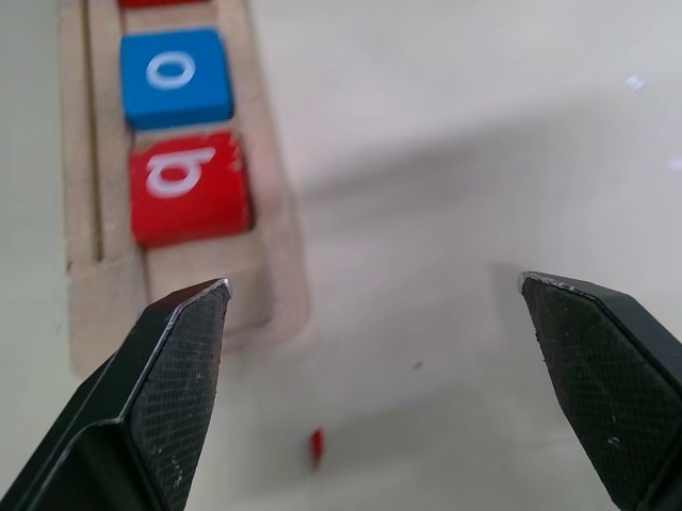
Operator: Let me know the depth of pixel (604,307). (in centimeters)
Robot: Estimated at 7.2 cm.
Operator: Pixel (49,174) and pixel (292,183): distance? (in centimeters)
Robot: Straight line: 7.1 cm.
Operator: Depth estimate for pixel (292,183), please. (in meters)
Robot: It's about 0.124 m away.
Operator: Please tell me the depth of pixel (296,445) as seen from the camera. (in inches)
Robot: I'd estimate 4.0 in.
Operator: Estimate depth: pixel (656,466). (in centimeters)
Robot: Approximately 6.0 cm.
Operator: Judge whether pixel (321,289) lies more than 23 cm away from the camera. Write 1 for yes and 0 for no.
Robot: 0
